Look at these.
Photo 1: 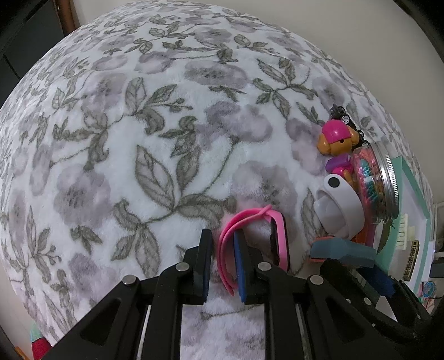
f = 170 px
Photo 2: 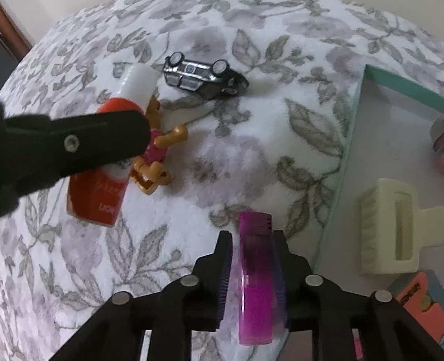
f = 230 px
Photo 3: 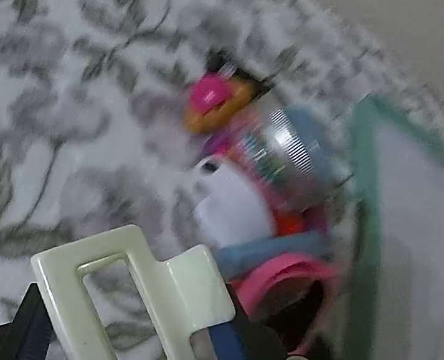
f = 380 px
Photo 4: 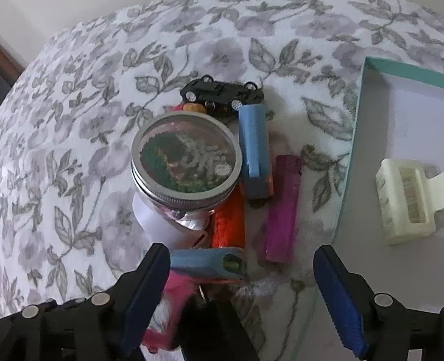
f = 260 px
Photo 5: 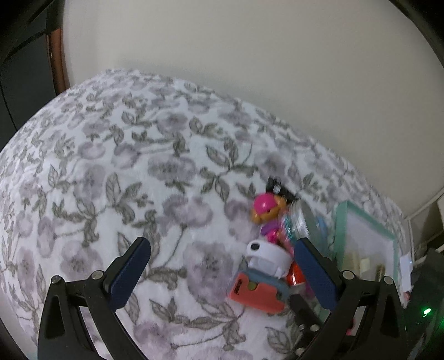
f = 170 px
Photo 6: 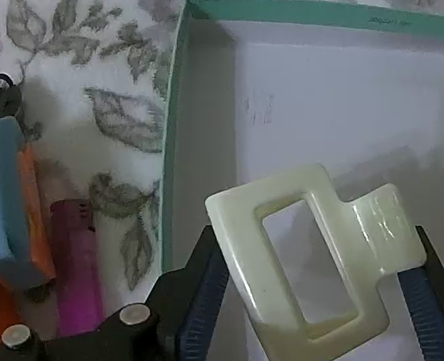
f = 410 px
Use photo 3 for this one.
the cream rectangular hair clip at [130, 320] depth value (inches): 7.6
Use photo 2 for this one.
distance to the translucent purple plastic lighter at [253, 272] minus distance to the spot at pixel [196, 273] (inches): 1.2
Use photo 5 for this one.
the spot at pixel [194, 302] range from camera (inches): 6.3
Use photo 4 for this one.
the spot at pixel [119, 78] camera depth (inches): 12.9
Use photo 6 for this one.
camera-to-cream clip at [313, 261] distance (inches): 6.6
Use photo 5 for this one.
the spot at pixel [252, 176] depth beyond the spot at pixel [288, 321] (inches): 4.4
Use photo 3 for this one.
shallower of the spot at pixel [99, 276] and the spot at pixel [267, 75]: spot at pixel [99, 276]
